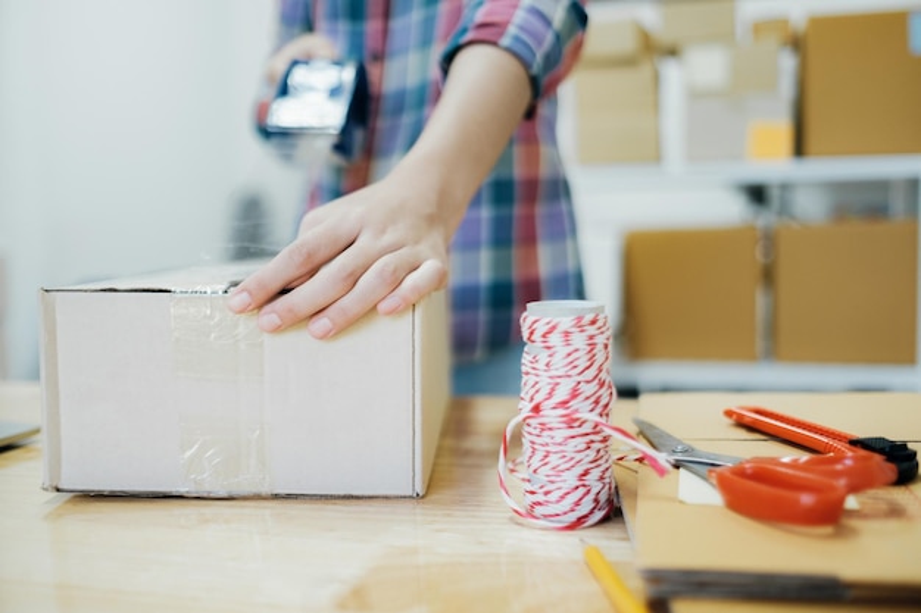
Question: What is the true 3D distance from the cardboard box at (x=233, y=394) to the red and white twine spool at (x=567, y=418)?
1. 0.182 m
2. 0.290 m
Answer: 1

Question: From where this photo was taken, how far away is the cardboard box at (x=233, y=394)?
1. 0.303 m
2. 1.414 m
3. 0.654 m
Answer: 3

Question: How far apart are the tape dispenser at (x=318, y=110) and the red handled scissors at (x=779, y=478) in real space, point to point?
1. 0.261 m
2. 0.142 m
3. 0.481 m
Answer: 3

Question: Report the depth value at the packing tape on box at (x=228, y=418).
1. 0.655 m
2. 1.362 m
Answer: 1

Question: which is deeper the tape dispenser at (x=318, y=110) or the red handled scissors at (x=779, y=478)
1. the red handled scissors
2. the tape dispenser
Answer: 2

